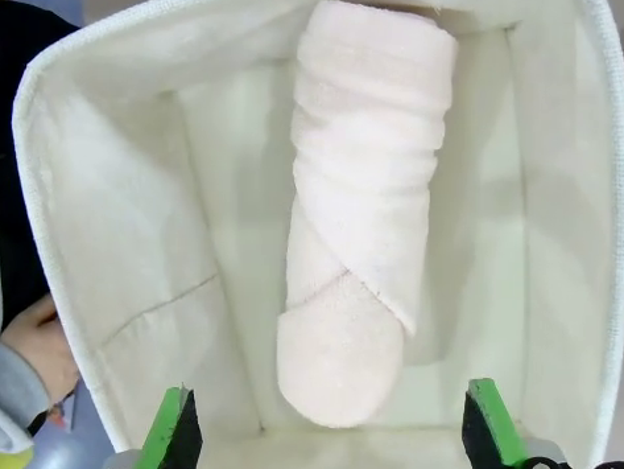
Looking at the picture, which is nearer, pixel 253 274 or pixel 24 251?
pixel 253 274

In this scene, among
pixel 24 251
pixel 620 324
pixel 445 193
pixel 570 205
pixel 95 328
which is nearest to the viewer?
pixel 620 324

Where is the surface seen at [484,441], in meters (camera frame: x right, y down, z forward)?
(0.045, 0.054, 0.111)

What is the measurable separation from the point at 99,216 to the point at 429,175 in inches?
6.10

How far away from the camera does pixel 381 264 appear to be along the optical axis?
0.727ft

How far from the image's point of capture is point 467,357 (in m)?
0.294

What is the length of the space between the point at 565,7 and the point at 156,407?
0.259m

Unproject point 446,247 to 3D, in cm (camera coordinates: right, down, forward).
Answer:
(8.0, 0.7, 27.8)

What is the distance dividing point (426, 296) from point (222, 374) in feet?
0.465

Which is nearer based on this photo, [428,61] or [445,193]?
[428,61]

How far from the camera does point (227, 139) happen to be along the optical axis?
285 mm

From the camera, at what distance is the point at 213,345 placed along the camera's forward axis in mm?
295

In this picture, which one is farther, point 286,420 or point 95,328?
point 286,420

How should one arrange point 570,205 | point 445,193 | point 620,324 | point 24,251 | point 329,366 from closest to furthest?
point 620,324
point 570,205
point 329,366
point 445,193
point 24,251

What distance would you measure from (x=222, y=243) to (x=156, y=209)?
0.205 feet

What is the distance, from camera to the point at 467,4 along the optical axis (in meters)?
0.177

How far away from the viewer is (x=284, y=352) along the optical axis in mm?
250

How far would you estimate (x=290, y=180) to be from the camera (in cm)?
28.5

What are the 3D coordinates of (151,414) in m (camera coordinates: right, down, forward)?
(-0.086, 0.094, 0.232)

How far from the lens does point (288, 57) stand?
256 mm

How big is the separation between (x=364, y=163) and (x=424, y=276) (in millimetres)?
107

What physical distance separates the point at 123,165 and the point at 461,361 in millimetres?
236

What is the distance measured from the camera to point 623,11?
0.216 metres
